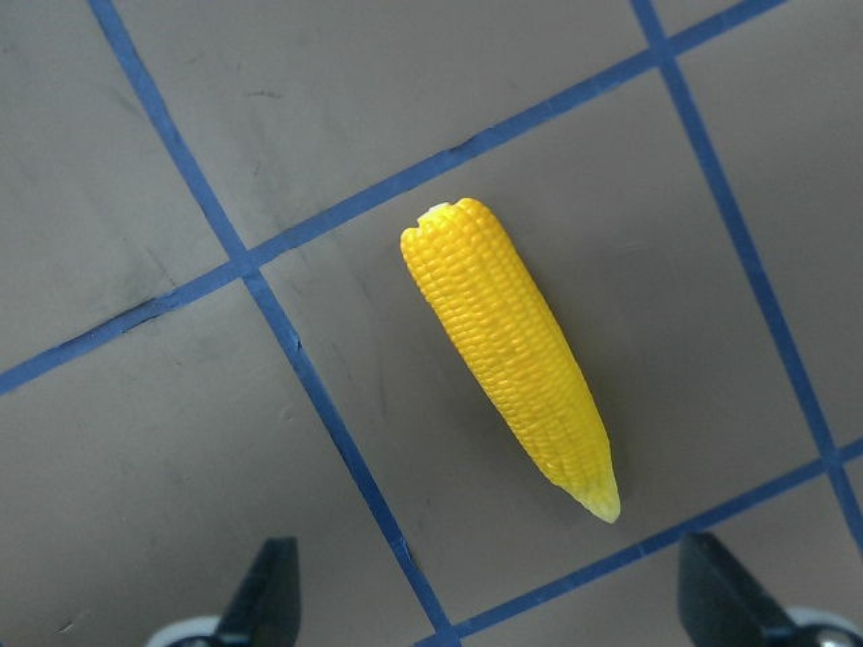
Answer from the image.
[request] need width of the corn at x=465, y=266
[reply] The corn at x=465, y=266: about 4.7 cm.
